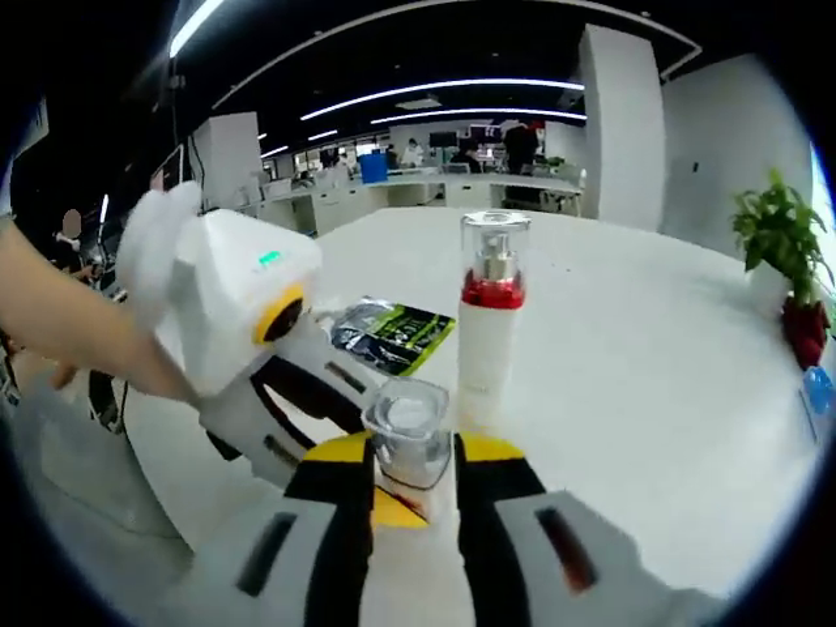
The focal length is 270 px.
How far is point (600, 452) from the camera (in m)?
0.16
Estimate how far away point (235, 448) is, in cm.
9.4
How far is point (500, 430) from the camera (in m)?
0.20
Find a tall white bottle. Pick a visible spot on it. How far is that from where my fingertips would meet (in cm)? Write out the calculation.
Where the fingertips would meet: at (438, 423), depth ≈ 12.8 cm
Tall white bottle: at (494, 235), depth ≈ 13.8 cm
Ahead = object depth - fingertip depth = 13.8 - 12.8 = 1.0 cm
Right of the fingertips ≈ 3.1 cm
Down from the fingertips ≈ -9.6 cm
Straight-line distance = √(ahead² + right² + down²) = √(1.0² + 3.1² + (-9.6)²) = 10.1 cm
